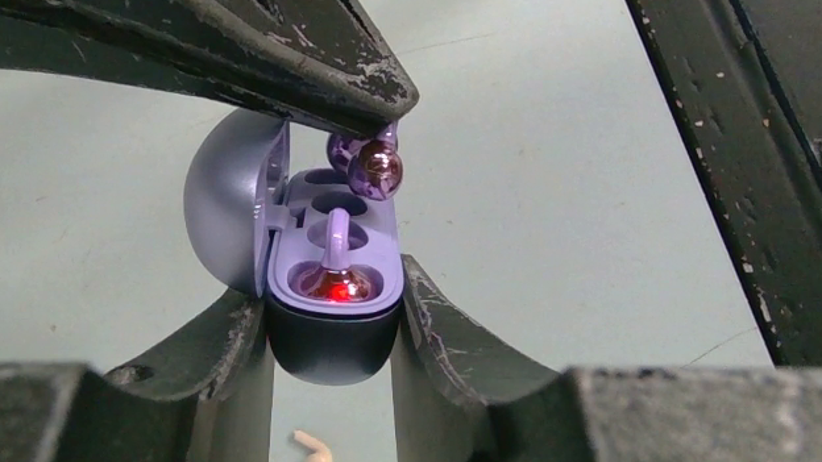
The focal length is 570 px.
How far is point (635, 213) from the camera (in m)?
0.358
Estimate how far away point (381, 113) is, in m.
0.121
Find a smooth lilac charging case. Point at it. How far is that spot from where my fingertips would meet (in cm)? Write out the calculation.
Where the fingertips would meet: pixel (340, 269), depth ≈ 14.9 cm
Smooth lilac charging case: pixel (254, 212), depth ≈ 10.1 cm
Forward = object depth − fingertip depth = 10.1 − 14.9 = -4.8 cm
Right of the fingertips ≈ -1.5 cm
Down from the fingertips ≈ -1.6 cm
Distance = √(forward² + right² + down²) = √((-4.8)² + (-1.5)² + (-1.6)²) = 5.3 cm
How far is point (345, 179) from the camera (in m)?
0.129
